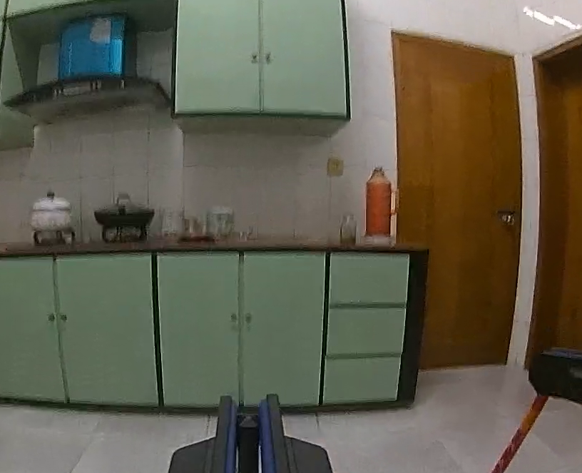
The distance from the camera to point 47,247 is 176.6 centimeters.
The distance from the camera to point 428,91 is 242.0 centimeters.
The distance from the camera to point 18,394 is 173.1 centimeters.
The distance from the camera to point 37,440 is 145.3 centimeters.
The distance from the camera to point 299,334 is 185.8 centimeters.
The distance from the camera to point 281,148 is 234.5 centimeters.
